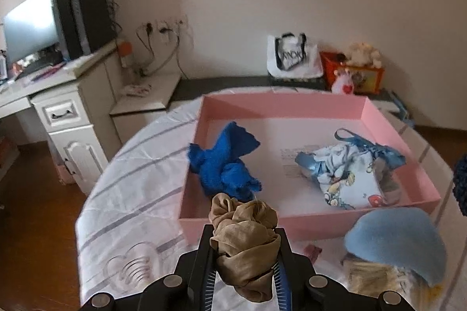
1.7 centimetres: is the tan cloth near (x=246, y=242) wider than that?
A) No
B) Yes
B) Yes
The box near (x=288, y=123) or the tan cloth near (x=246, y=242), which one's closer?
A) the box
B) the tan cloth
B) the tan cloth
